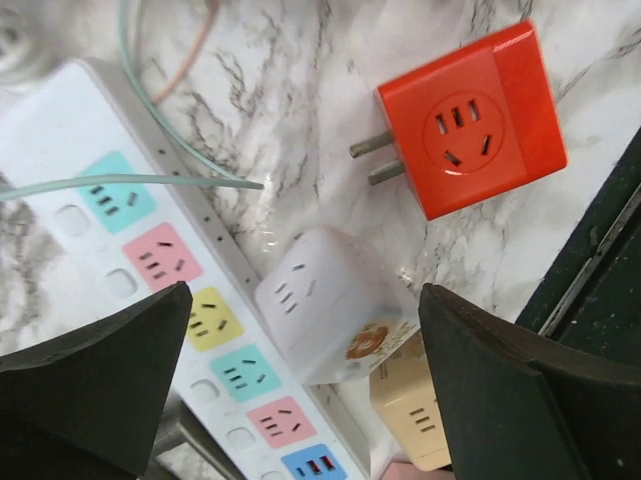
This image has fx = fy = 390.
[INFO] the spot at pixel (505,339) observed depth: 90 millimeters.
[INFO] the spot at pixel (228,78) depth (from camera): 208 millimeters.
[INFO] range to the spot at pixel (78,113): 188 millimeters.
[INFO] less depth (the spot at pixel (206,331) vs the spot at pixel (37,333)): The spot at pixel (206,331).
